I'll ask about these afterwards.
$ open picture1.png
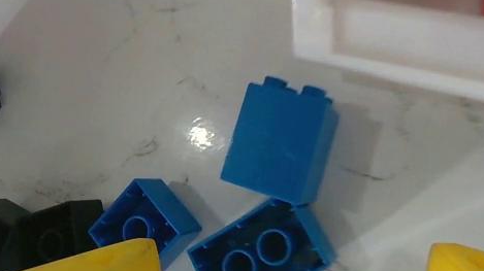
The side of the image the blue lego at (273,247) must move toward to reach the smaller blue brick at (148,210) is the left.
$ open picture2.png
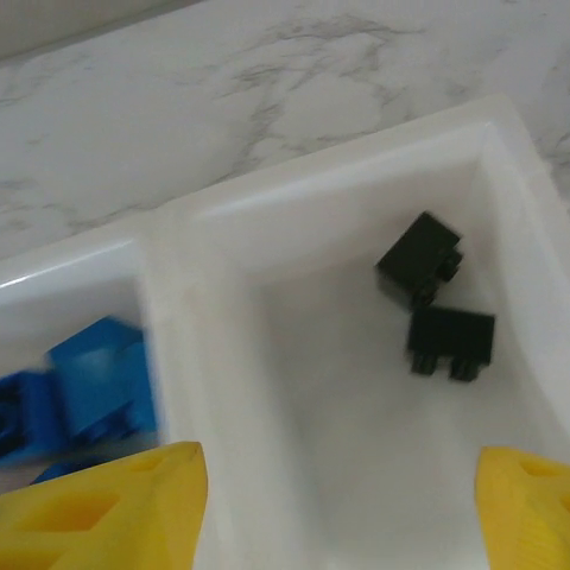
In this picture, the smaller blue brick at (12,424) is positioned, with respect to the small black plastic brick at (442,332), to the left.
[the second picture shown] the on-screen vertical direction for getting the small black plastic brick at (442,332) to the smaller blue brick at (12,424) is down
